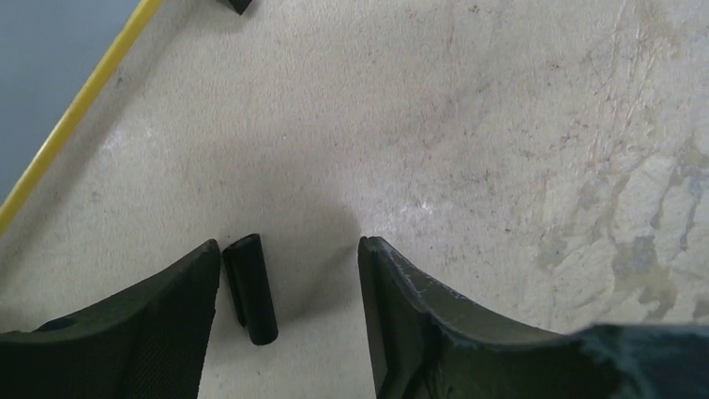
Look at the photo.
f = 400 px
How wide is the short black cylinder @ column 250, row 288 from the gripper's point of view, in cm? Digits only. 1.5
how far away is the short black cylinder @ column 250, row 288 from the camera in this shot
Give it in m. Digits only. 0.151
